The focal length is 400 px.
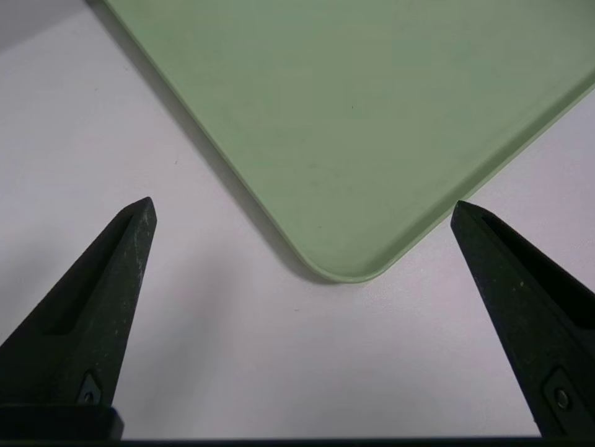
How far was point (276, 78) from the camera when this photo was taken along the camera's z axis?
245mm

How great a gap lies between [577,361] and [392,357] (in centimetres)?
16.2

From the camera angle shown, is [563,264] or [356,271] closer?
[356,271]

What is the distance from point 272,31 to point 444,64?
0.118 m

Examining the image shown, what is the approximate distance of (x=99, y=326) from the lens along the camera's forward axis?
7.8 centimetres

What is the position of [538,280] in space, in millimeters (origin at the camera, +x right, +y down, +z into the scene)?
(53, 13, 92)

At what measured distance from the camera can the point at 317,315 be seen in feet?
0.735

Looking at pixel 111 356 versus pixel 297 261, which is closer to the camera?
pixel 111 356

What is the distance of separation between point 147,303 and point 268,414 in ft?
0.282

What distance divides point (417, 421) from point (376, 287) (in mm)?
77

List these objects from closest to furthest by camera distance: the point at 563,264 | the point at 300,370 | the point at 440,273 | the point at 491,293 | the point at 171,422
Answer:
the point at 491,293 → the point at 171,422 → the point at 300,370 → the point at 440,273 → the point at 563,264

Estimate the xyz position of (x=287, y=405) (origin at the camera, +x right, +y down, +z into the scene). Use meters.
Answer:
(-0.005, 0.097, 0.211)

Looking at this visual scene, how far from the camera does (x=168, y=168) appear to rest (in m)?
0.220

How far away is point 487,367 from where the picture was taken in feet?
0.796

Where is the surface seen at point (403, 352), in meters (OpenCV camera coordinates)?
(0.060, 0.074, 0.232)

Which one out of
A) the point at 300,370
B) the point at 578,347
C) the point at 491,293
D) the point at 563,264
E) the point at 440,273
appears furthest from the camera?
the point at 563,264

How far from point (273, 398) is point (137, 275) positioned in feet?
0.442

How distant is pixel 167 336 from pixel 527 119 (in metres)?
0.272

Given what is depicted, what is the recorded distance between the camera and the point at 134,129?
0.721 ft

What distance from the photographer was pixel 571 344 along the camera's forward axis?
0.254 ft

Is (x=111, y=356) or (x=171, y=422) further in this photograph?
(x=171, y=422)

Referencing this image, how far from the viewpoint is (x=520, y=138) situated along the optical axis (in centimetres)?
27.9

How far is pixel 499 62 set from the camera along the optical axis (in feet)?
0.945
